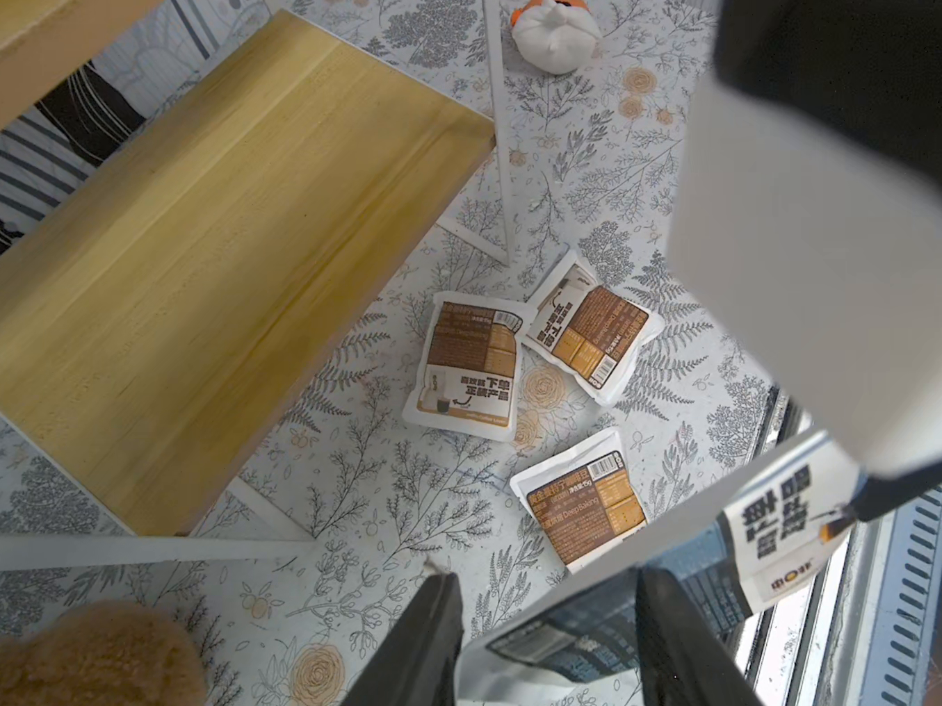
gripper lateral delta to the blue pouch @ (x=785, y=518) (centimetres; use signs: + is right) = 5.4
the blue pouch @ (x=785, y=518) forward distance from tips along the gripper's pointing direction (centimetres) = 1.2
